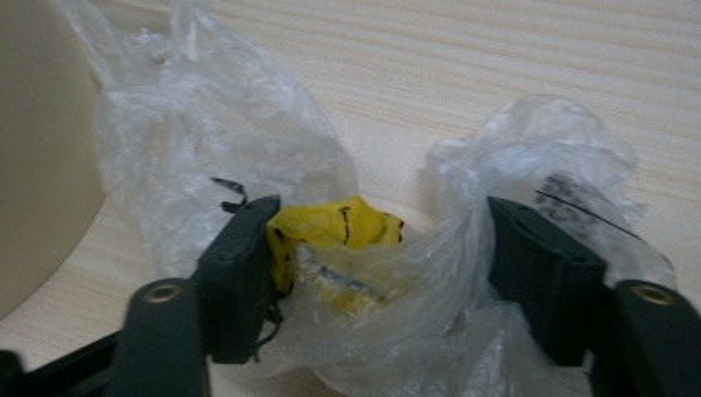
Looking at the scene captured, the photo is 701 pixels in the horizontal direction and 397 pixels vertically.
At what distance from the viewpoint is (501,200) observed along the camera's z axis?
9.0 centimetres

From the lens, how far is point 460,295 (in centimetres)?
8.3

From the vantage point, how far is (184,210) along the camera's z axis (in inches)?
3.81

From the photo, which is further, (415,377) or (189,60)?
(189,60)

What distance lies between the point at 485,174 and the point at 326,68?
7.8 centimetres

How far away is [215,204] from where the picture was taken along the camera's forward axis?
9.8cm

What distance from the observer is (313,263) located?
80mm

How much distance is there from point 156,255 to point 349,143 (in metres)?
0.070

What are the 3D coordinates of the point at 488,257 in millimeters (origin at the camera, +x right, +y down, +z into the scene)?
(33, 14, 86)

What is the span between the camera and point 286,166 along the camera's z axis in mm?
105

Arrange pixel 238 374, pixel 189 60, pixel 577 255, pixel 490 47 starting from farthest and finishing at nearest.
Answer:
pixel 490 47
pixel 189 60
pixel 238 374
pixel 577 255

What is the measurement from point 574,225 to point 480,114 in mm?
58

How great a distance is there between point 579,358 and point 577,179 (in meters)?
0.048

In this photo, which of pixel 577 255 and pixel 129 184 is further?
pixel 129 184

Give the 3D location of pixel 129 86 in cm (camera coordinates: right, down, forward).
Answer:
(-7.0, -3.5, 11.4)

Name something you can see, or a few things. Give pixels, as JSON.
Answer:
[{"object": "crumpled clear plastic wrapper", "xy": [397, 248]}]

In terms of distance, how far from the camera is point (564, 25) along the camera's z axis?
0.148 meters

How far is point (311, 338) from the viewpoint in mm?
80
